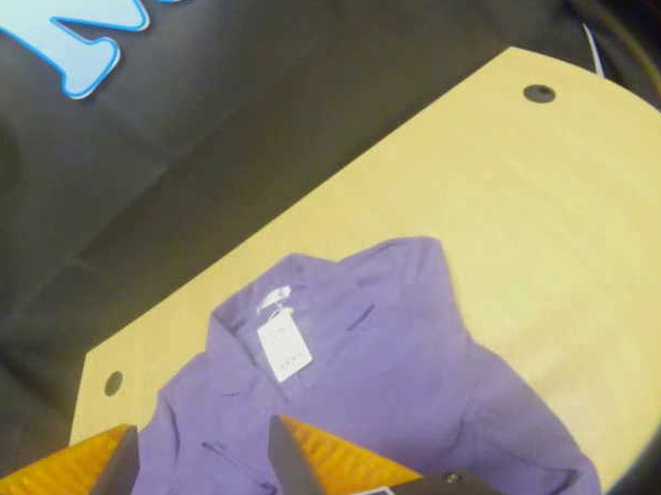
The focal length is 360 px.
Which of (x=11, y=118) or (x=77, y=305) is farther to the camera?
(x=77, y=305)

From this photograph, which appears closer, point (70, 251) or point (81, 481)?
point (81, 481)

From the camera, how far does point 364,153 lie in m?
0.555

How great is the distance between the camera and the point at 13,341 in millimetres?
585

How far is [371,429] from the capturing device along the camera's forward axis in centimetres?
24.2

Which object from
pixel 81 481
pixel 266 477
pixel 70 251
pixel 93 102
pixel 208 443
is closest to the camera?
pixel 81 481

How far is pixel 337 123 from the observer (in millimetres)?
506

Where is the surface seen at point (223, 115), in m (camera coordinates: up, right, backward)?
(0.204, -0.126, -0.443)

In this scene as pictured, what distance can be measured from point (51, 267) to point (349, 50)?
0.648 meters

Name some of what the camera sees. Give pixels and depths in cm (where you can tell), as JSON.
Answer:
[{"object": "purple collared shirt", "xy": [362, 378], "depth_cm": 28.7}, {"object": "pale wooden table", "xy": [579, 193]}]

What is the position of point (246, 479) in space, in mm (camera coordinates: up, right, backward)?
(-234, -53, -256)

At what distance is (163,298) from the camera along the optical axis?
0.614 m

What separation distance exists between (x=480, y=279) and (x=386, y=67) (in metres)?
0.360

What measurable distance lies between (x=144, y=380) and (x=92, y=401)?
0.591 ft

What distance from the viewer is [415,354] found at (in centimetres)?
27.0

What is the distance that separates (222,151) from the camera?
475 mm

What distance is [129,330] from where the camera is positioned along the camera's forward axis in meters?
0.606

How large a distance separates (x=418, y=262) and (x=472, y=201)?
122 millimetres
